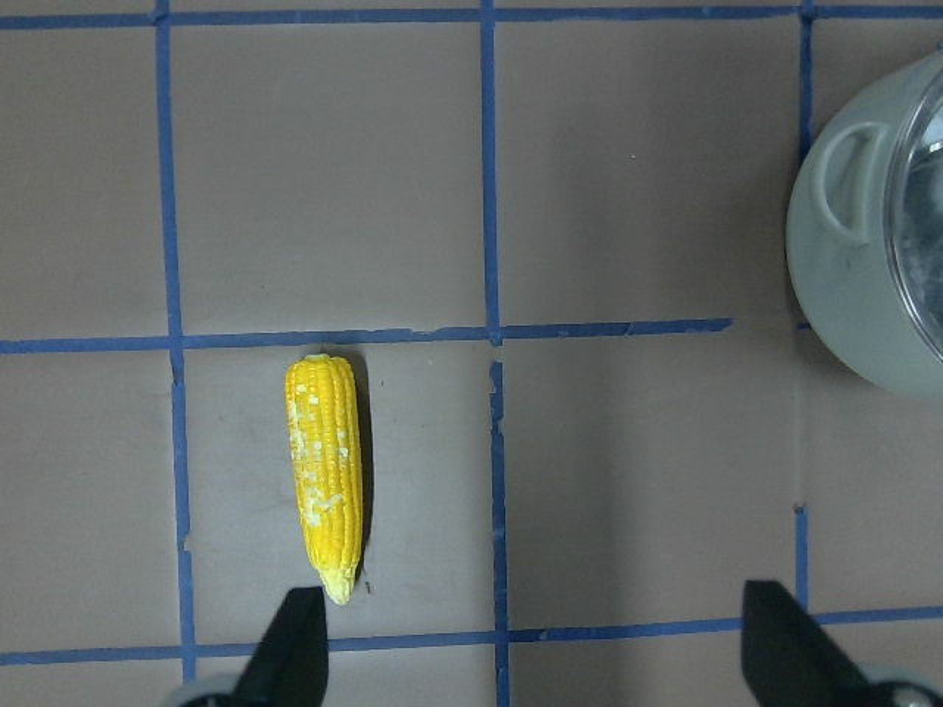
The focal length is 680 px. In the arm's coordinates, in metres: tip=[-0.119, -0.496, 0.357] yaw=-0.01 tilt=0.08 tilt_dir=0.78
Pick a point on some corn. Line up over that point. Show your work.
Corn: at (318, 382)
Where the gripper would land: (465, 406)
Gap right in the image: about -0.104 m
Gap up in the image: about 0.025 m
Image right, in the arm's axes = (cos(yaw), sin(yaw)) = (cos(-0.01), sin(-0.01)) = (1.000, -0.010)
Image up, in the arm's axes = (-sin(yaw), cos(yaw)) = (0.010, 1.000)
Move = gap right * image right + gap up * image up = -0.104 * (1.000, -0.010) + 0.025 * (0.010, 1.000) = (-0.104, 0.026) m
Target = tip + move = (-0.119, -0.496) + (-0.104, 0.026) = (-0.223, -0.470) m
Length of the move = sqrt((-0.104)^2 + 0.026^2) = 0.107 m
Already lined up (within 0.02 m)? 0.107 >= 0.02, so no
